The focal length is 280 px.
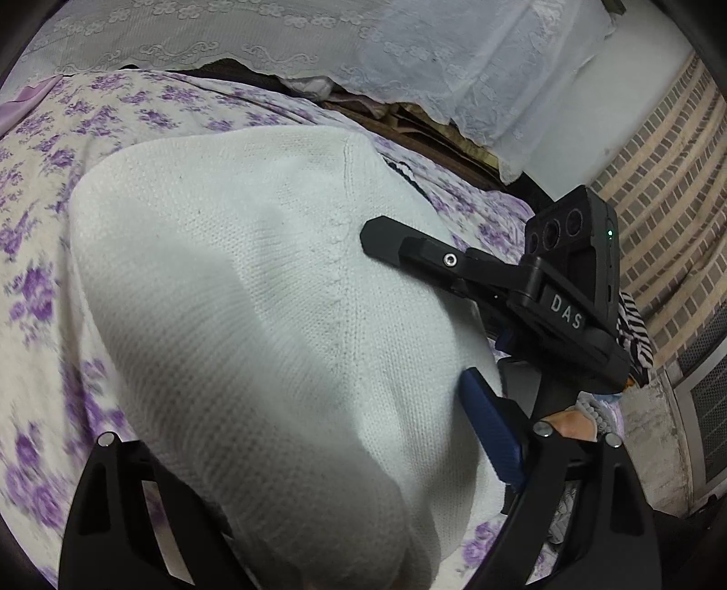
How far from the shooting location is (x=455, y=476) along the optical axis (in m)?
0.096

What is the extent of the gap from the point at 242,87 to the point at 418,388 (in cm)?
54.2

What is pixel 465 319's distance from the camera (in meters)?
0.123

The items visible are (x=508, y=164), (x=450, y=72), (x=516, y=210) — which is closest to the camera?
(x=450, y=72)

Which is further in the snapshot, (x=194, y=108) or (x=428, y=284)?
(x=194, y=108)

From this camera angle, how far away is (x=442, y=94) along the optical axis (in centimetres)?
52.6

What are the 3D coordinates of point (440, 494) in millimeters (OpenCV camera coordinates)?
(34, 82, 92)

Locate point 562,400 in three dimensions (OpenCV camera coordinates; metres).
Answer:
(0.109, 0.055, 0.114)

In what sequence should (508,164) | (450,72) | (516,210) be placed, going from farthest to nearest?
(508,164)
(516,210)
(450,72)

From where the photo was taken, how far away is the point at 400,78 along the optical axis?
0.496 m

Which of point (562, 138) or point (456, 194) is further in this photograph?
point (562, 138)

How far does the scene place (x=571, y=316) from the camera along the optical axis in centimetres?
8.0

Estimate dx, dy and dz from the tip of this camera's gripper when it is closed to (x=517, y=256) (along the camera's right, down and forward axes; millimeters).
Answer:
(353, -129, 419)

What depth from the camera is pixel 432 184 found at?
480 millimetres

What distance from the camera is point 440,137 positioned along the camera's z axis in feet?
2.193

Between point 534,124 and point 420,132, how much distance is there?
18.68 inches

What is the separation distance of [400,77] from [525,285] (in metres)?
0.657

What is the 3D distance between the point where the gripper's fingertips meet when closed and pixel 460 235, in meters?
0.373

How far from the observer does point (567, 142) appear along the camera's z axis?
71.6cm

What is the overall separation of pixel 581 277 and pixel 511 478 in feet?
0.356

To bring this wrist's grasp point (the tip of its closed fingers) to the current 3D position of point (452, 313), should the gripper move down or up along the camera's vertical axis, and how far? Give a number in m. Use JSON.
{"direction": "up", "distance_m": 0.028}

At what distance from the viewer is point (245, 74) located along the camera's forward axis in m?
0.412

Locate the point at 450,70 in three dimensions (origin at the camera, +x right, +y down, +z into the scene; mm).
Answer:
(218, -547, 476)

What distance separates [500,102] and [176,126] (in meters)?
0.791

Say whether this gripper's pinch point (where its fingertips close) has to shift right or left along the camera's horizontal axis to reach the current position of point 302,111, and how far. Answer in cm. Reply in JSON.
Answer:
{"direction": "left", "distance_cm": 9.5}

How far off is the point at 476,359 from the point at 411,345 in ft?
0.116

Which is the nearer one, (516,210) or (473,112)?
(473,112)
